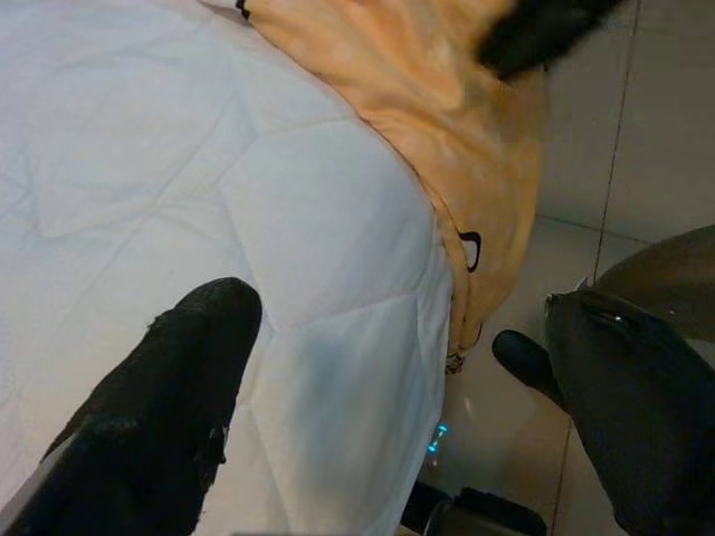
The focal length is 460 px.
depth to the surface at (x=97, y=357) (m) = 0.212
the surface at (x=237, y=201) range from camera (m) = 0.237
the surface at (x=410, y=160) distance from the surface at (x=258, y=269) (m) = 0.107
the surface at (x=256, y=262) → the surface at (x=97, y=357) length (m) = 0.086
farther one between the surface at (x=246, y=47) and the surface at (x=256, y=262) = surface at (x=246, y=47)
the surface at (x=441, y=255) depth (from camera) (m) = 0.284
